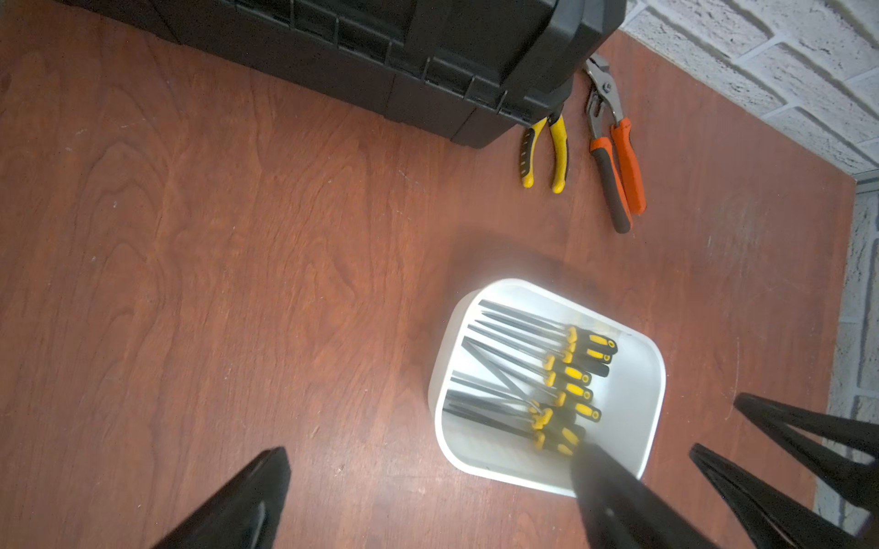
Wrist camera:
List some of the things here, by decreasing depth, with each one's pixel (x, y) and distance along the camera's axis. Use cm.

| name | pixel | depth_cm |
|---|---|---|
| orange handled pliers | [625, 196] | 39.2 |
| yellow black pliers | [555, 121] | 35.5 |
| white plastic container | [630, 399] | 35.1 |
| black plastic toolbox | [463, 72] | 21.1 |

